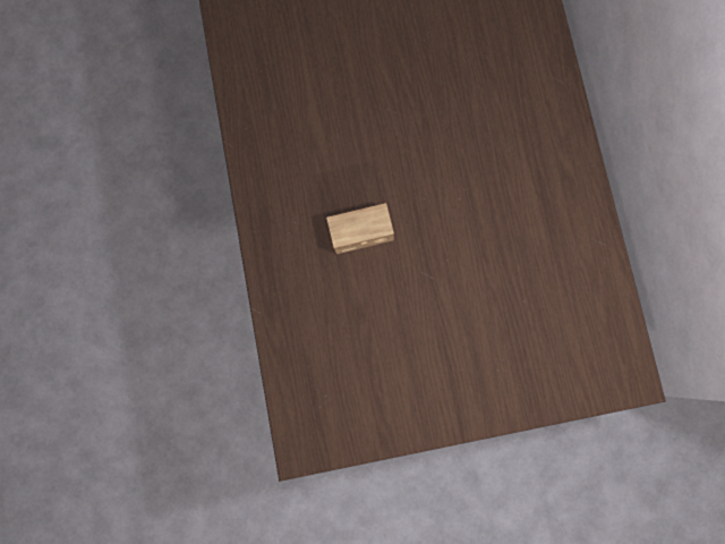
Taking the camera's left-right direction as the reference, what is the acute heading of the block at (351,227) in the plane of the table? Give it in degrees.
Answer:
13
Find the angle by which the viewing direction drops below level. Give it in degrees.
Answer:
81
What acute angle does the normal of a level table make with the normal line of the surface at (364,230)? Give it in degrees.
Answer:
0
